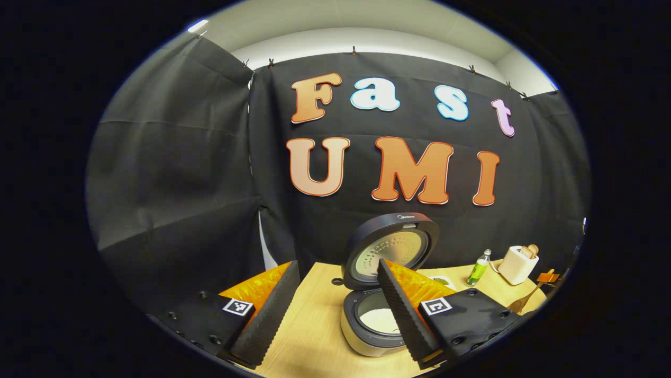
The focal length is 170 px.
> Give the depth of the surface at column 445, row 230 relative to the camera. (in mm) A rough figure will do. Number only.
694
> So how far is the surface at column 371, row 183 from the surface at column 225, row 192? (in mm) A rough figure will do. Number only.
711
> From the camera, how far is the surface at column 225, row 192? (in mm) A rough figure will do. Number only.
701
